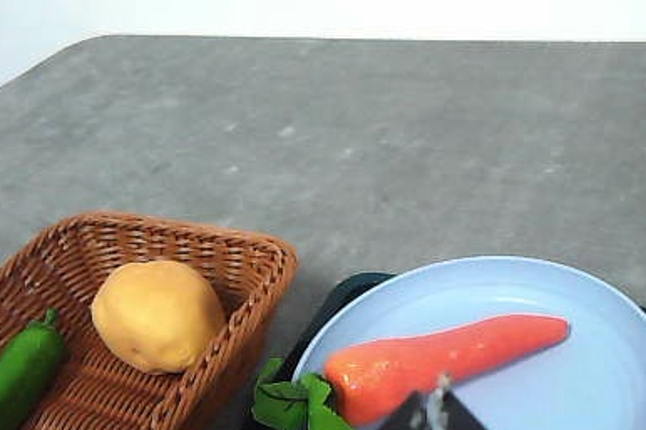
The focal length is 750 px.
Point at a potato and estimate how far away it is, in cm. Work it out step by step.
Pixel: (158, 312)
Edges: (121, 359), (193, 269)
Apparent size = sqrt((193 - 121)^2 + (359 - 269)^2) = 115 px
Real size: about 6.6 cm
Distance from the camera = focal length * real size / apparent size = 750 * 6.6 / 115 = 43.0 cm
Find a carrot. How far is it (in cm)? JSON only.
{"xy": [425, 362], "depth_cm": 39.6}
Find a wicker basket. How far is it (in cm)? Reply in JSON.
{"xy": [84, 420], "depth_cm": 44.5}
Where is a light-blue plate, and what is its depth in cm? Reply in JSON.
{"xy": [593, 420], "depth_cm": 38.7}
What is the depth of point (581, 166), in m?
0.581
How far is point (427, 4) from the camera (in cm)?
79.2
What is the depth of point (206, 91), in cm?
80.4
